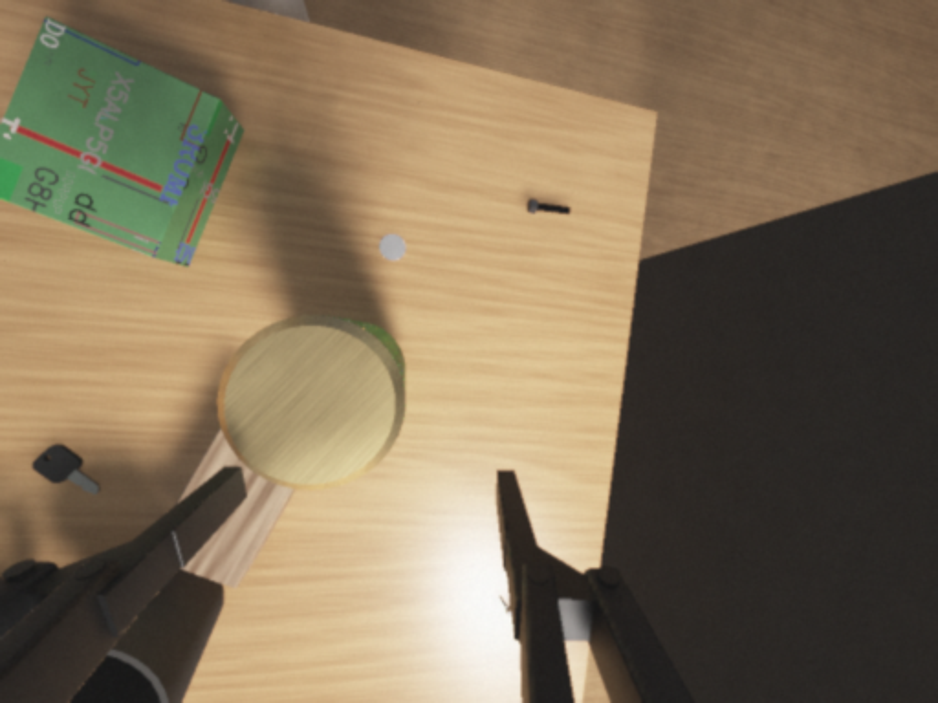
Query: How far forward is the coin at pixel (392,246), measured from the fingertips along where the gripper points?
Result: 0.15 m.
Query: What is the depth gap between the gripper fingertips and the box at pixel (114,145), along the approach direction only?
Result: 0.11 m.
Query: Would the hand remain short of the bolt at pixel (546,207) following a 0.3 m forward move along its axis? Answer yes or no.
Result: No.
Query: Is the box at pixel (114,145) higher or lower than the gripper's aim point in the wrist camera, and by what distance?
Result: Up by 0.13 m.
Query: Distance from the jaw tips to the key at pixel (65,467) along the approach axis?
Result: 0.09 m.
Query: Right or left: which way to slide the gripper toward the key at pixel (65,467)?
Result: Left.
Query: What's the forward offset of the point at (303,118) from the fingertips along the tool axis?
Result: 0.16 m.
